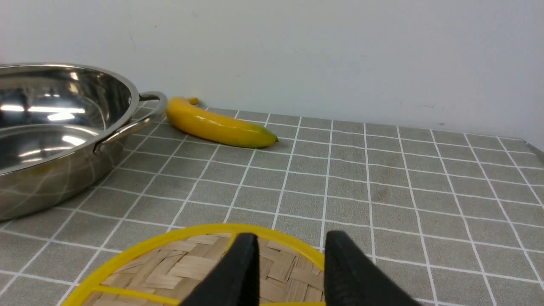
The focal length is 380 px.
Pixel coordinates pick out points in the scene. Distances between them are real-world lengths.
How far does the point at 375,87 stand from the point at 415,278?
0.302m

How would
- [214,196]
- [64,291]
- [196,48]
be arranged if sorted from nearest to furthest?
[64,291], [214,196], [196,48]

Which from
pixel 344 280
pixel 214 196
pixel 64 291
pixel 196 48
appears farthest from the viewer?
pixel 196 48

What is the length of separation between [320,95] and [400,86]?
0.370 ft

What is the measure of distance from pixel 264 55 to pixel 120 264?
348 mm

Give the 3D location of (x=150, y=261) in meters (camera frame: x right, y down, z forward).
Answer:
(-0.106, 0.083, 0.318)

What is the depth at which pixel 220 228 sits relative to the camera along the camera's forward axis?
36.3 centimetres

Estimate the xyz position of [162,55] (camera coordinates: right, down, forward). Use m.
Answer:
(-0.175, -0.156, 0.576)

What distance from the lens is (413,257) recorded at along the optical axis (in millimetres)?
352

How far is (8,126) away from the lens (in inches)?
19.65

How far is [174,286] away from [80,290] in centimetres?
7.5

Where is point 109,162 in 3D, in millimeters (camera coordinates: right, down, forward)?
(-188, 3, 426)

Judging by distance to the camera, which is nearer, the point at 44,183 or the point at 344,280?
the point at 344,280

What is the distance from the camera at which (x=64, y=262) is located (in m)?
0.338

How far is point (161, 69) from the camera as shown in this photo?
0.589 metres

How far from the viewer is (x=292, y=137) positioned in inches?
21.05

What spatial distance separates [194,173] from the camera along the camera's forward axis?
45.5 cm

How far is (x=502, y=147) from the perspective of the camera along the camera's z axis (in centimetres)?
53.0

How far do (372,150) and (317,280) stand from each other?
0.249 metres

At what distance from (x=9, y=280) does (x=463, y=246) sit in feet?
1.315

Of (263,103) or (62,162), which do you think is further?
(263,103)

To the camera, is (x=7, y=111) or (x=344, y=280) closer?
(x=344, y=280)

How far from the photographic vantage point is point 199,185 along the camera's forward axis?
17.15 inches
